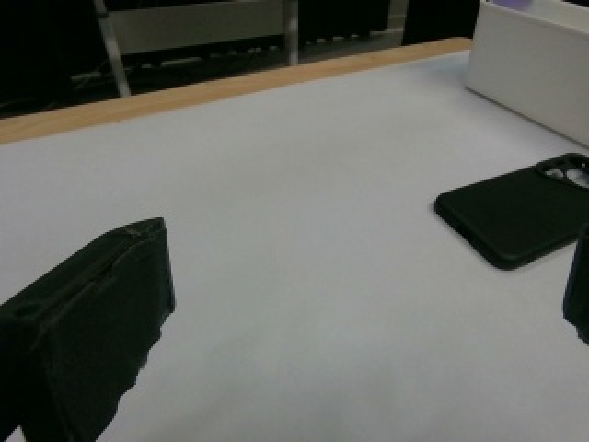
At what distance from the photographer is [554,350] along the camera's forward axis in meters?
0.202

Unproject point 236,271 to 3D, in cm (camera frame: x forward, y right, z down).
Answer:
(24.6, -3.4, 3.1)

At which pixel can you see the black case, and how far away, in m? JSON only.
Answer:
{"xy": [540, 209], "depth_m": 0.277}

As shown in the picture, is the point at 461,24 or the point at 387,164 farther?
the point at 461,24

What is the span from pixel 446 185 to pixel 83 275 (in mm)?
295

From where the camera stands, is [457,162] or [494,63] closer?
[457,162]

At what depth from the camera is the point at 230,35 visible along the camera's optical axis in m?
1.736

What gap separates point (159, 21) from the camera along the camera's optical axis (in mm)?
1557

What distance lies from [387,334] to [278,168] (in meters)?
0.169

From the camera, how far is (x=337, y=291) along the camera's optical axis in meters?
0.234

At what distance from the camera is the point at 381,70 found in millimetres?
495

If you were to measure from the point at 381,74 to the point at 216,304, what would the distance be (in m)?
0.379

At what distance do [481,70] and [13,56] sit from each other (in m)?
1.662

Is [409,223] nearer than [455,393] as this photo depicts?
No

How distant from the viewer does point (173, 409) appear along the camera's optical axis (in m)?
0.185

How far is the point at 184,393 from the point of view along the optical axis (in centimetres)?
19.0

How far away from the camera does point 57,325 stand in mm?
59

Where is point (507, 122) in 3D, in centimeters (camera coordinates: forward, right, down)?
(39.8, 22.2, -10.3)
